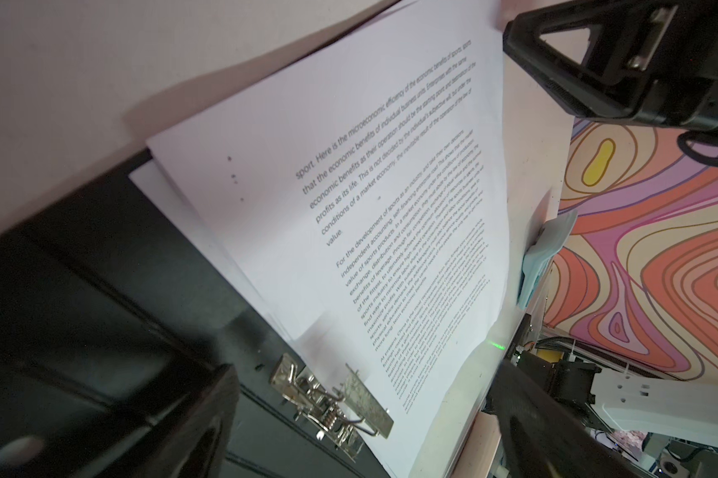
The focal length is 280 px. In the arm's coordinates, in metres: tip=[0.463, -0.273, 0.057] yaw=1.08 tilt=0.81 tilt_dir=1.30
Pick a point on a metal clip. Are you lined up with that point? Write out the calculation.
Metal clip: at (296, 385)
Going straight down, the gripper lands at: (290, 329)
Error right in the picture ≈ 0.000 m
Error up in the picture ≈ -0.030 m
Picture right, in the arm's axes = (cos(yaw), sin(yaw)) = (cos(1.08), sin(1.08)) = (0.471, 0.882)
Picture up, in the arm's axes = (-sin(yaw), cos(yaw)) = (-0.882, 0.471)
Move = error right × picture right + error up × picture up = 0.000 × (0.471, 0.882) + (-0.030) × (-0.882, 0.471) = (0.026, -0.014) m
New position = tip + move = (0.463, -0.273) + (0.026, -0.014) = (0.489, -0.287) m
Distance to move = √(0.026² + (-0.014)²) = 0.030 m
Lined up (within 0.02 m)? 0.030 ≥ 0.02, so no
